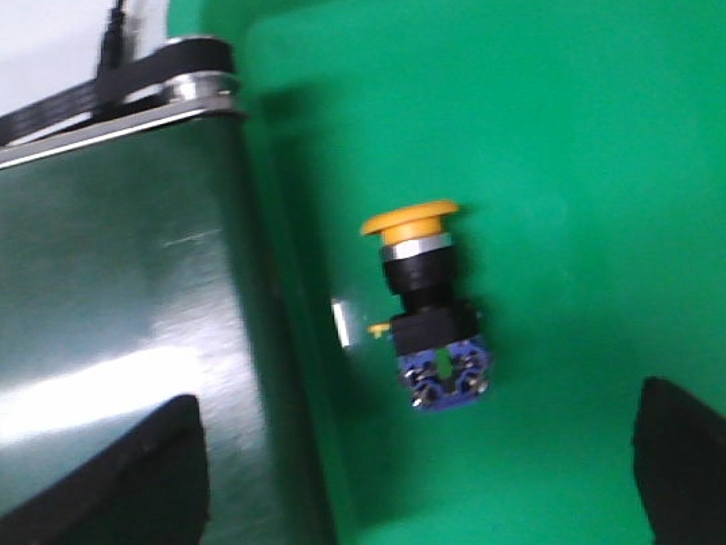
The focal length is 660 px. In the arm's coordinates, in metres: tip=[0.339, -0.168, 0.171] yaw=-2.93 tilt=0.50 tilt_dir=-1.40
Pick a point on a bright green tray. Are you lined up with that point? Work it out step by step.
Bright green tray: at (629, 111)
Going straight down, the gripper lands at: (422, 394)
Offset right in the image: about 0.091 m
Offset up in the image: about 0.115 m
Image right, in the arm's axes = (cos(yaw), sin(yaw)) = (cos(-2.93), sin(-2.93)) = (-0.978, -0.210)
Image up, in the arm's axes = (-sin(yaw), cos(yaw)) = (0.210, -0.978)
Move = offset right * image right + offset up * image up = 0.091 * (-0.978, -0.210) + 0.115 * (0.210, -0.978) = (-0.065, -0.132) m
Goal = tip + move = (0.339, -0.168) + (-0.065, -0.132) = (0.274, -0.300) m
Distance to move = sqrt((-0.065)^2 + (-0.132)^2) = 0.147 m
Lined up (within 0.02 m)? 0.147 >= 0.02, so no
